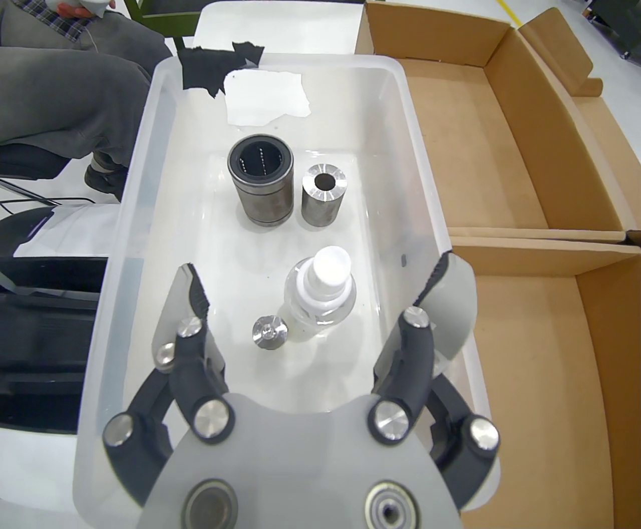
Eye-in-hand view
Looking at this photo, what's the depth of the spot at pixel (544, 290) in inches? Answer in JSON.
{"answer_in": 9.3}

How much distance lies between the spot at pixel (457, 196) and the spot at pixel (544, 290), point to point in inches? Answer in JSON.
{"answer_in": 5.3}

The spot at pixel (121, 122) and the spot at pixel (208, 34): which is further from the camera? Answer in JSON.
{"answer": "spot at pixel (121, 122)"}

